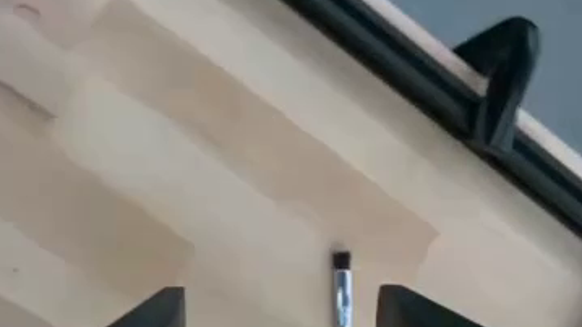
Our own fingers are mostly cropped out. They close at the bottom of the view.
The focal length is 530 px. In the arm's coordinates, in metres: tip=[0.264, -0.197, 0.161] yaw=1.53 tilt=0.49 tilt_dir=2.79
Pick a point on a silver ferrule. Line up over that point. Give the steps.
Silver ferrule: pixel (341, 276)
Spot straight below the gripper: (211, 292)
Error right in the image ~ 0.074 m
Error up in the image ~ 0.008 m
Image right, in the arm's axes = (cos(yaw), sin(yaw)) = (cos(1.53), sin(1.53)) = (0.041, 0.999)
Image up, in the arm's axes = (-sin(yaw), cos(yaw)) = (-0.999, 0.041)
Move = error right * image right + error up * image up = 0.074 * (0.041, 0.999) + 0.008 * (-0.999, 0.041) = (-0.005, 0.074) m
Target = tip + move = (0.264, -0.197) + (-0.005, 0.074) = (0.259, -0.123) m
Length of the move = sqrt((-0.005)**2 + 0.074**2) = 0.074 m
Already lined up (within 0.02 m)? 0.074 >= 0.02, so no
